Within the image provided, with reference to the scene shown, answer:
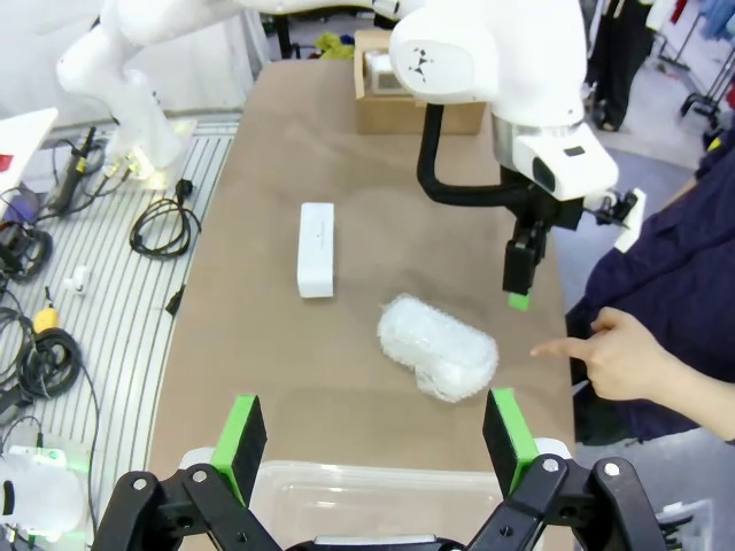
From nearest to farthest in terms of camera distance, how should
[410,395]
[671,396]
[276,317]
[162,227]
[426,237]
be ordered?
[671,396]
[410,395]
[276,317]
[426,237]
[162,227]

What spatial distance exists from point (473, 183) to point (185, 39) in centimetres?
167.1

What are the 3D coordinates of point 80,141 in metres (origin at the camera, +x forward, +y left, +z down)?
(0.903, 0.781, -0.392)

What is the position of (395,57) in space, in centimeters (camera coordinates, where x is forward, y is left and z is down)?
(31.4, -2.3, -19.0)

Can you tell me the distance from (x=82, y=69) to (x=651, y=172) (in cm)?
263.1

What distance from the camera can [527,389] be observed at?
55.2cm

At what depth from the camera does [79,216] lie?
85.7 cm

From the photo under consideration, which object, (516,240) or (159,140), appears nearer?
(516,240)

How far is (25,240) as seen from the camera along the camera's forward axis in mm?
786

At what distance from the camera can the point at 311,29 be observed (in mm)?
2454

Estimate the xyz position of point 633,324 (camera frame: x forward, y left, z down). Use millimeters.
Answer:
(406, -299, 43)

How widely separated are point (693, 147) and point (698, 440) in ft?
6.635

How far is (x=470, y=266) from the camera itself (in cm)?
64.1

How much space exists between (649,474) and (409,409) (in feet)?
4.624

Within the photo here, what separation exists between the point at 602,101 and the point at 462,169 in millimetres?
2066

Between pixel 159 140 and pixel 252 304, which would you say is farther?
pixel 159 140

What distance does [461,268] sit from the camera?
0.641 metres

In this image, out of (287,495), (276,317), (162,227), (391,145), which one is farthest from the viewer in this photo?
(162,227)

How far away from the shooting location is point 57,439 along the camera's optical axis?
0.609 m

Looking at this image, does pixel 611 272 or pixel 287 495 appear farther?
pixel 611 272

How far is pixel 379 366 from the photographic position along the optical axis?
569mm

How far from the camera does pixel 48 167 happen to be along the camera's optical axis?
96.7cm

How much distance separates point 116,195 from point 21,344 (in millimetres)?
425
